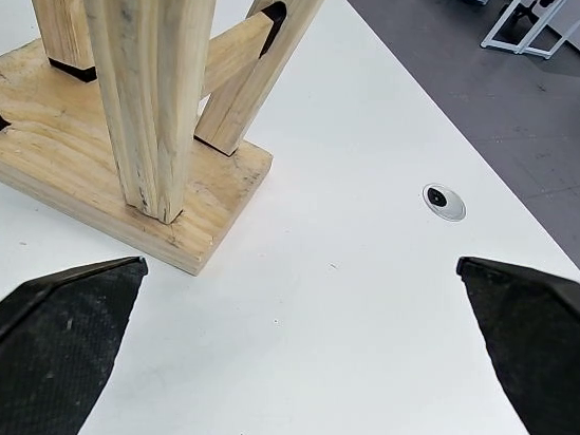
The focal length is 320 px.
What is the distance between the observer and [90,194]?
0.223 meters

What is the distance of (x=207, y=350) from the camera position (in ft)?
0.701

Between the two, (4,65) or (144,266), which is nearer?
(144,266)

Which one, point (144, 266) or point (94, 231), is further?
point (94, 231)

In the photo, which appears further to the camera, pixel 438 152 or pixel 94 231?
pixel 438 152

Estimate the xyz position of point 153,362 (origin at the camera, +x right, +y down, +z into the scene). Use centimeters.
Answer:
(-8.6, 9.2, 20.0)

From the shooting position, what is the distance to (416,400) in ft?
0.758

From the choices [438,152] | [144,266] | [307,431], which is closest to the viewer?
[144,266]

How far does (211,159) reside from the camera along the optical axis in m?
0.285

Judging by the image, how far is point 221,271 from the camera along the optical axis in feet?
0.826

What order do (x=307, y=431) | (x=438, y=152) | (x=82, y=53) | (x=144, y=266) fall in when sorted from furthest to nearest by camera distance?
(x=438, y=152) > (x=82, y=53) > (x=307, y=431) > (x=144, y=266)

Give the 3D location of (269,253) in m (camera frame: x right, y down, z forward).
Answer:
(-0.017, 0.032, 0.277)

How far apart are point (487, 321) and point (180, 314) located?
196mm

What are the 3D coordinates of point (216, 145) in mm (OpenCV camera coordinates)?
(-65, -63, 294)

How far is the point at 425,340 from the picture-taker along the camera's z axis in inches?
10.44

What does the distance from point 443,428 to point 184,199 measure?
0.259m

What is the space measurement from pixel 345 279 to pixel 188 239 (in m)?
0.139

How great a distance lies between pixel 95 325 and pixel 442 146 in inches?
19.25

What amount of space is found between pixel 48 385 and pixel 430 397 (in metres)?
0.257

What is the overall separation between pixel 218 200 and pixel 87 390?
0.634 ft

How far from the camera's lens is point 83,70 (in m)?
0.284

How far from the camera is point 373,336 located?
0.839 feet

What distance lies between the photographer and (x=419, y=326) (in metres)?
0.272
